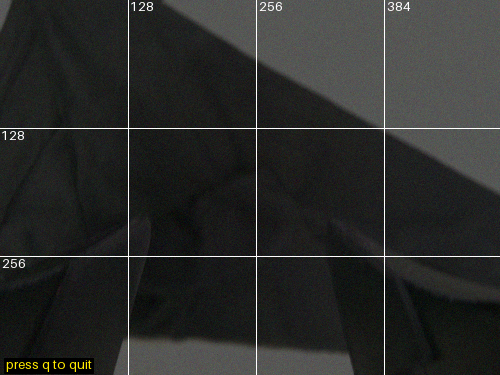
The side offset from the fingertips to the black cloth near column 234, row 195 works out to 0.005 m to the left.
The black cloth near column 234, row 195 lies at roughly 0.226 m from the camera.
